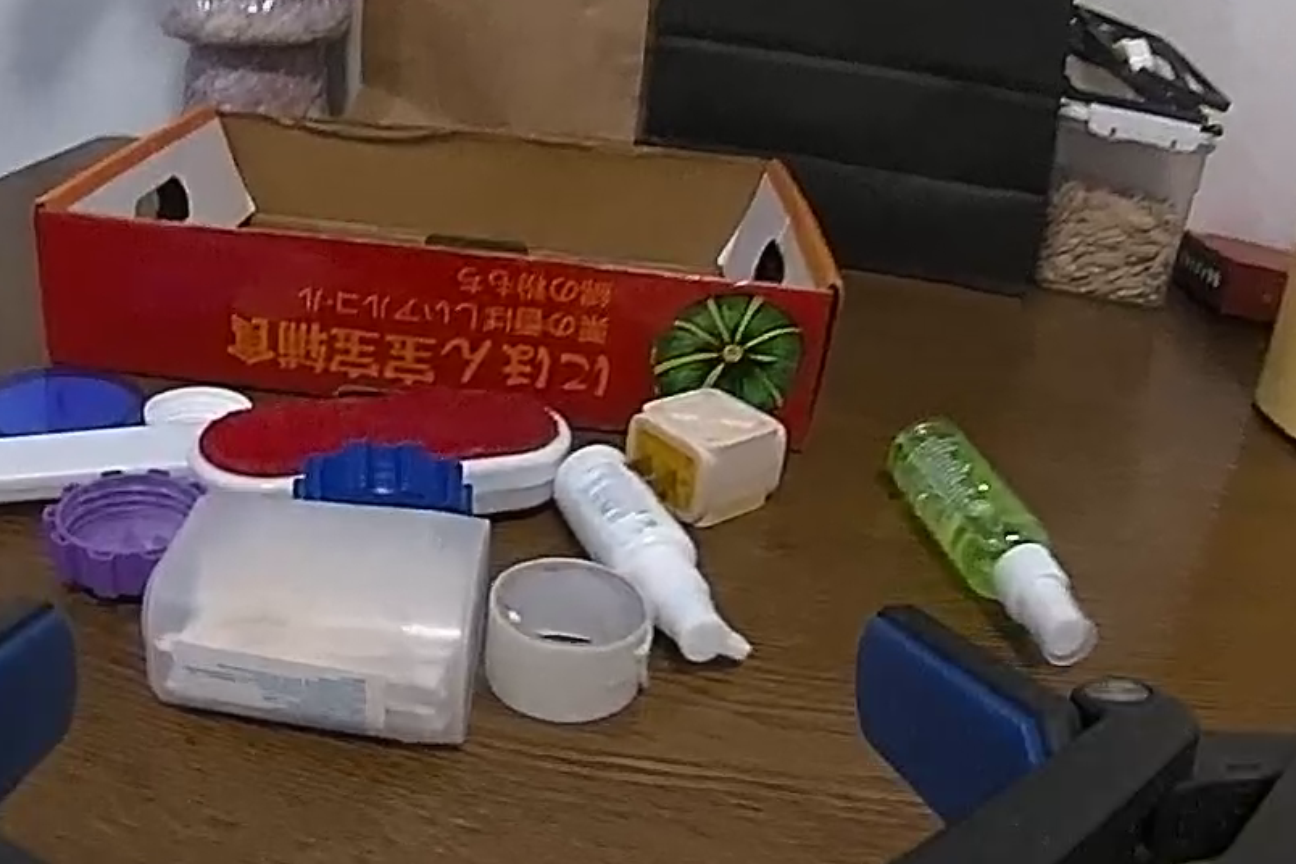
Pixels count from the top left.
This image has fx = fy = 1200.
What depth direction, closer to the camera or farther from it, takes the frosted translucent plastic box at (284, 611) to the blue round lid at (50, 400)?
Farther
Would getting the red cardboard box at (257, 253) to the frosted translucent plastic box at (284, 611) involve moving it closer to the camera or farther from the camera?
Closer
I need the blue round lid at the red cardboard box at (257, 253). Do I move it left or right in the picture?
Right
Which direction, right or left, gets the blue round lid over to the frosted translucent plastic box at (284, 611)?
Right
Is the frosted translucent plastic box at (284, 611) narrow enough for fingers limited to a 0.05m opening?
Nope
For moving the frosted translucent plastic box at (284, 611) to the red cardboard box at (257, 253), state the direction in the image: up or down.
Up
